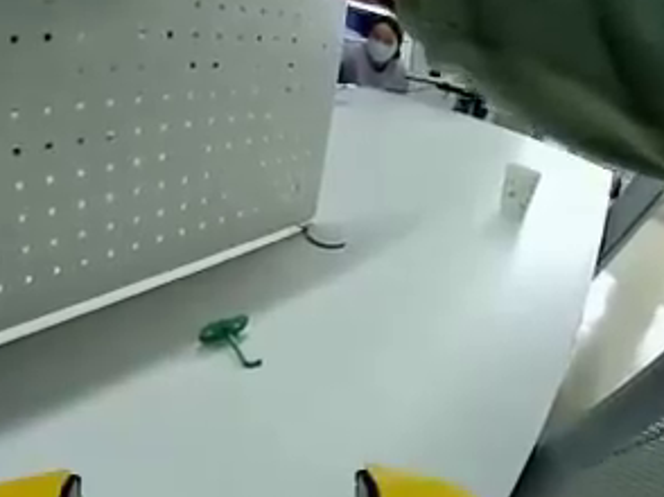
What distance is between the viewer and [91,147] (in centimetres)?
31.3

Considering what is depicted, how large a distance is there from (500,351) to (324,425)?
216mm

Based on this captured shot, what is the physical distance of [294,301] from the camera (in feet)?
1.49

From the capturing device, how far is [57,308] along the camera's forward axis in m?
0.34

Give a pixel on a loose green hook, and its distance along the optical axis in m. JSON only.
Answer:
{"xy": [229, 339], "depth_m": 0.375}

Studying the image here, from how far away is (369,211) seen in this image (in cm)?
70.4

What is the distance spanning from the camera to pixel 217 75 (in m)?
0.39

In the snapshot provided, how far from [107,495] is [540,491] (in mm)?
297

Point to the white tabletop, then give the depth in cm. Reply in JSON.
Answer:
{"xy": [387, 312], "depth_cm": 47.0}

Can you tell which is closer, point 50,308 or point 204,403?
point 204,403

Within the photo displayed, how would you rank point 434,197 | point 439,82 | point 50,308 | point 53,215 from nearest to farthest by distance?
point 53,215
point 50,308
point 434,197
point 439,82

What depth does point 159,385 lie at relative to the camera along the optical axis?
0.32m

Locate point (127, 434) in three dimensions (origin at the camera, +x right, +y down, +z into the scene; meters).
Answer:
(-0.126, 0.121, 0.270)

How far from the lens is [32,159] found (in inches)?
10.82

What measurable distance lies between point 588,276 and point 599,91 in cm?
56.6

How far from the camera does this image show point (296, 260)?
0.53 metres

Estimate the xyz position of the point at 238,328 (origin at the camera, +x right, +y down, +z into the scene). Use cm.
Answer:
(-7.6, 6.6, 38.4)

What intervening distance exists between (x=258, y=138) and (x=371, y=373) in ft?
0.82

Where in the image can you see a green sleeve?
(613, 39)

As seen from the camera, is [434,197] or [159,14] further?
[434,197]
